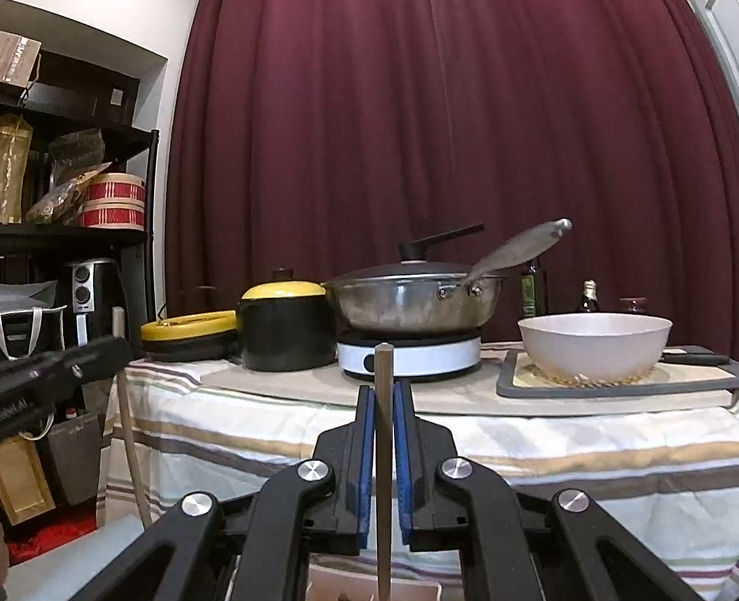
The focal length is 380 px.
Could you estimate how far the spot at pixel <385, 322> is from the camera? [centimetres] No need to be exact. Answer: 56 cm
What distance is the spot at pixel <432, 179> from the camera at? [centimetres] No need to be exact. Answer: 95 cm
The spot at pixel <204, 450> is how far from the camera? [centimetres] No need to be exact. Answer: 56 cm
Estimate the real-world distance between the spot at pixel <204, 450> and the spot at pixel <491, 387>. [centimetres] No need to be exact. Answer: 48 cm
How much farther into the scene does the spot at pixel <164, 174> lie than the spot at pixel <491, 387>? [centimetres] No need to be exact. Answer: 62 cm
